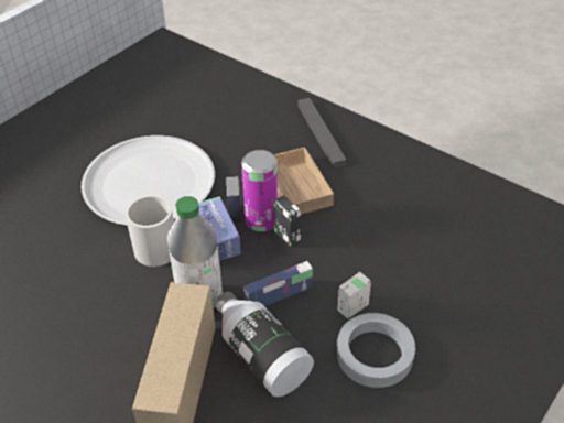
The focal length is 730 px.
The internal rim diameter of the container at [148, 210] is 6.2 cm.
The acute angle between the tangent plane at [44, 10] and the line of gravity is 0 degrees.
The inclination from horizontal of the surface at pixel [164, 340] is 0 degrees.
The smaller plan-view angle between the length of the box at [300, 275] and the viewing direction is 64 degrees.
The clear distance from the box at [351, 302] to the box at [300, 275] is 5.6 cm.
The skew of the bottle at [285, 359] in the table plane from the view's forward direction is 37 degrees.
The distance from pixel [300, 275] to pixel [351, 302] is 8.7 cm.
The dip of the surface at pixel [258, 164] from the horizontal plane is 2 degrees.
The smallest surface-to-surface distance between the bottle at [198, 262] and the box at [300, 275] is 3.3 cm.
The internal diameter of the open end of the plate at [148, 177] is 21.7 cm.
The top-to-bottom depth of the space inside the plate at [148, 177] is 1.3 cm.
